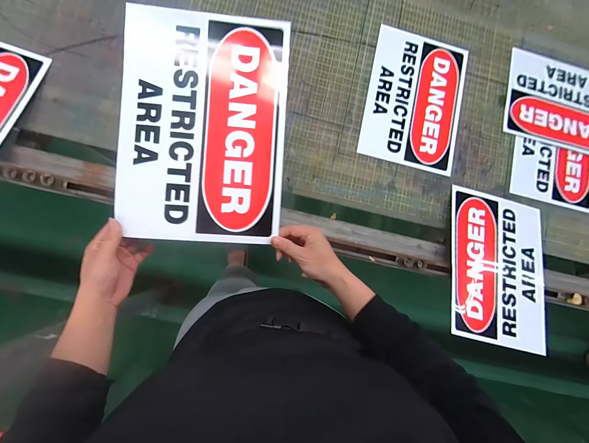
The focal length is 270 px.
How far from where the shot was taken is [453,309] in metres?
0.586

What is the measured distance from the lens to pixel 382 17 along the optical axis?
70.6 cm

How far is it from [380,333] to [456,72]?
28.47 inches

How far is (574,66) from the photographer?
0.774 meters

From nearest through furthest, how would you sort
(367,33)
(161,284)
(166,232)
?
(166,232)
(367,33)
(161,284)

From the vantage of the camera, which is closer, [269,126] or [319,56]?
[269,126]

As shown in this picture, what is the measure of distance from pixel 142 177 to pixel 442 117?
2.343ft

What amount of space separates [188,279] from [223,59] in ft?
3.645

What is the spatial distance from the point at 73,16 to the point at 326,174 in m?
0.681

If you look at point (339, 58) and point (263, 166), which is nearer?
point (263, 166)

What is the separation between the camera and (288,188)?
628 millimetres

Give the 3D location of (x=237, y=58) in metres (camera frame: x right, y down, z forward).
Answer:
(-0.092, -0.259, 0.427)

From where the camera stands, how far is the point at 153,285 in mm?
1234

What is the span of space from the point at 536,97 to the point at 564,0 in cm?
30.4

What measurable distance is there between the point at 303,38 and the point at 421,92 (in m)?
0.332

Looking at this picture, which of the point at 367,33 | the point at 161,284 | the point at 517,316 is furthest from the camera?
the point at 161,284

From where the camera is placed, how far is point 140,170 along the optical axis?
16.18 inches

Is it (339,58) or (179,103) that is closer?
(179,103)

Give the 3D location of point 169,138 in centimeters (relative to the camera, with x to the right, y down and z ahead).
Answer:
(-19.4, -12.9, 41.7)

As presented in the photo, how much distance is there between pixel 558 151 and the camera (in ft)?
2.418

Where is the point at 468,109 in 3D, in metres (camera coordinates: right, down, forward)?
(0.465, -0.299, 0.716)

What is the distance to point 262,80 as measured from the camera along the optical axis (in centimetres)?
43.0

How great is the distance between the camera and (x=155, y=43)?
414mm
